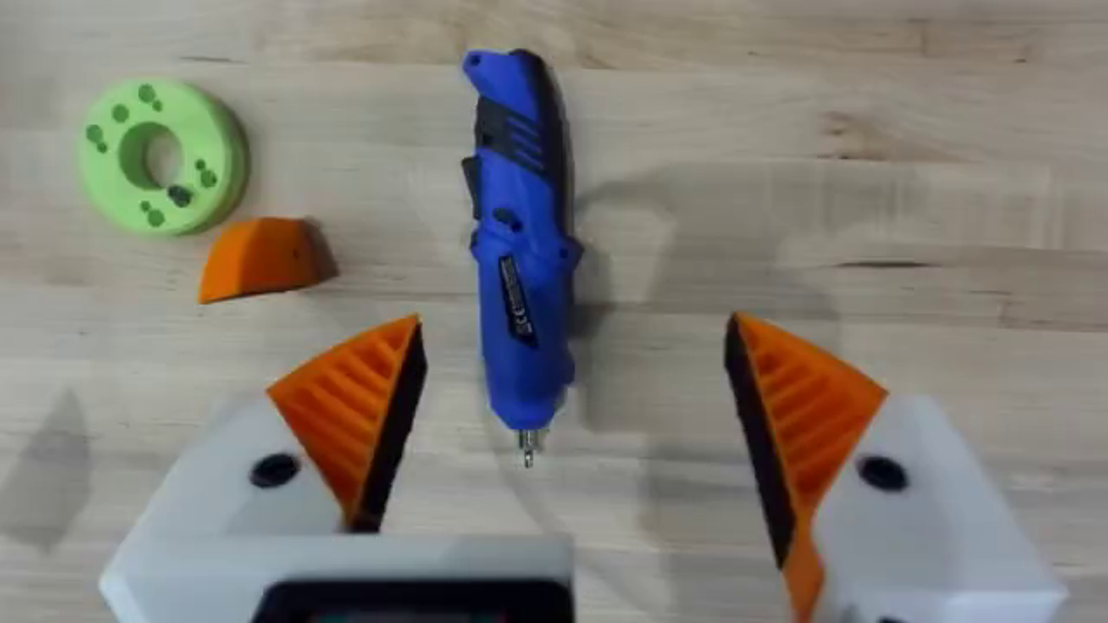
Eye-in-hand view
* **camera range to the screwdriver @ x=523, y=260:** 32.9 cm
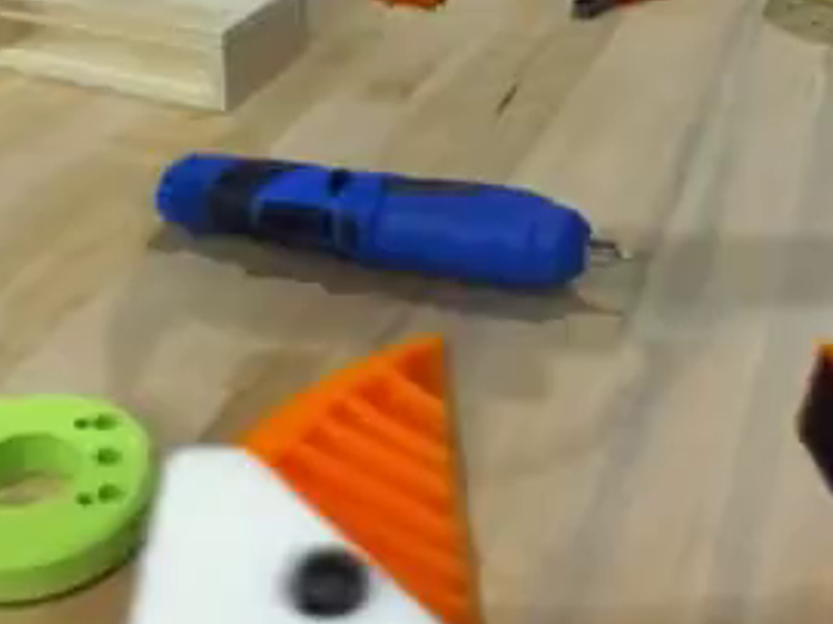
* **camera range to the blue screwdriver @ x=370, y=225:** 50.6 cm
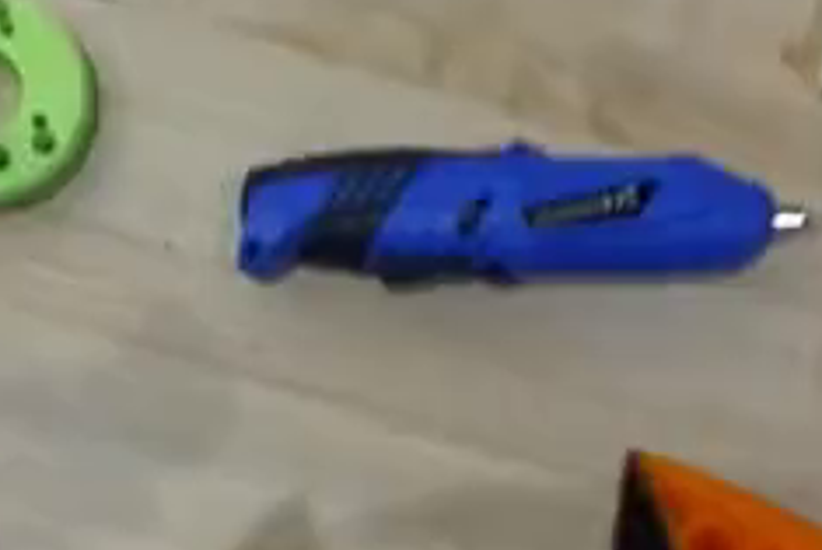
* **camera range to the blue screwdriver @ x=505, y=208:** 47.7 cm
